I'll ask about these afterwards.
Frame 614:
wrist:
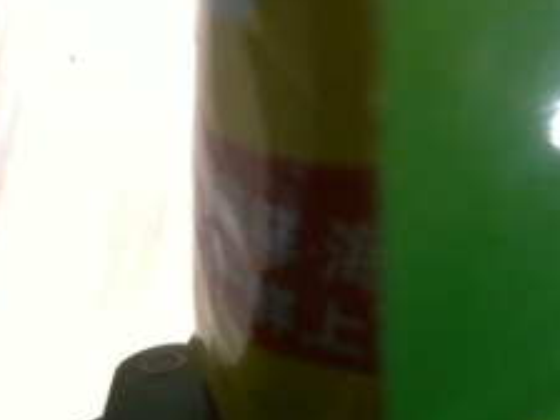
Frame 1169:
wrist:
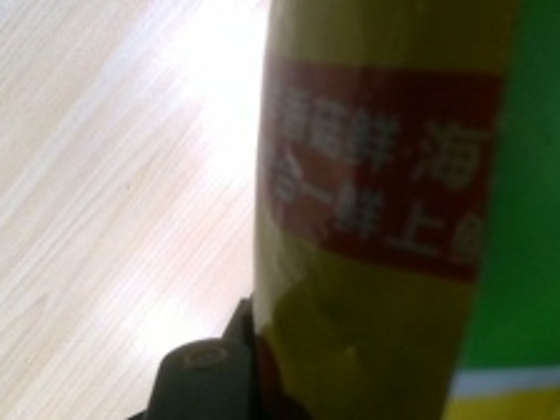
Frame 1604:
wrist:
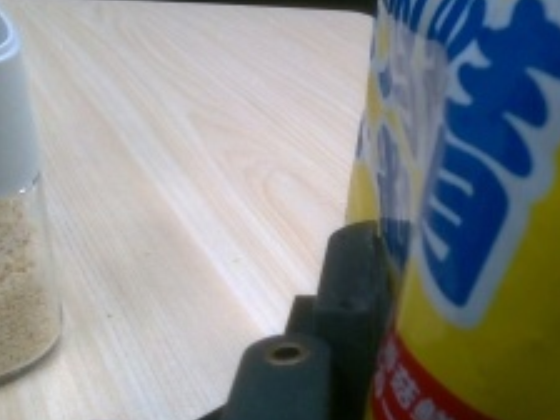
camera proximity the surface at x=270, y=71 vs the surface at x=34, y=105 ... The surface at x=34, y=105
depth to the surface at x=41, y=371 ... 19.5 cm
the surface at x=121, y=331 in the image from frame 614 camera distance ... 25.1 cm
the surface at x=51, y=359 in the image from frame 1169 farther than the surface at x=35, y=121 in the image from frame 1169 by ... 9.3 cm
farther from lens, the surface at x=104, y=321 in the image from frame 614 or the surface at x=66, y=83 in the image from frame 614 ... The surface at x=104, y=321 in the image from frame 614
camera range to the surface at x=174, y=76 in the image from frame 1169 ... 28.9 cm
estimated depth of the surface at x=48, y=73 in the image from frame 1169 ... 23.9 cm
